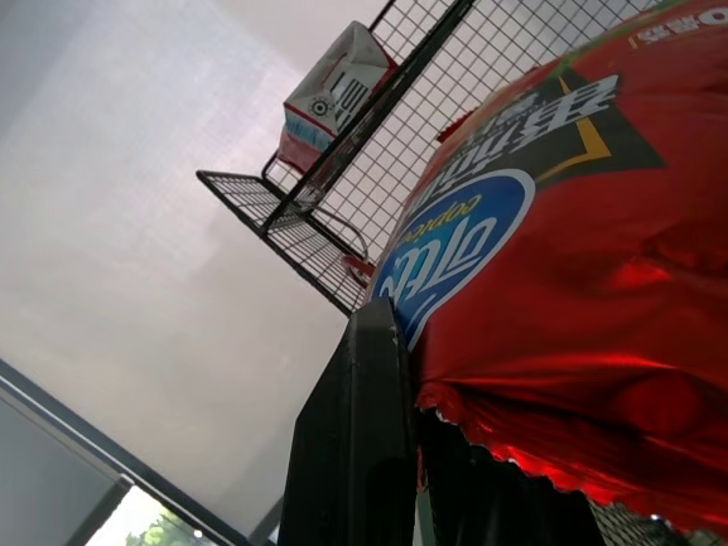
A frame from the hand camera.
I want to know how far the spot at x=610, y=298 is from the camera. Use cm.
Close to 6.2 centimetres.

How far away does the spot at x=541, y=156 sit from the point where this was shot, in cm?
Roughly 9.7 centimetres.

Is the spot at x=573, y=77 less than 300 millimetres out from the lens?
Yes

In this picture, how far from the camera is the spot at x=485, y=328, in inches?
2.7 inches.

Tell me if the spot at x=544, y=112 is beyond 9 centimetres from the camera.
Yes

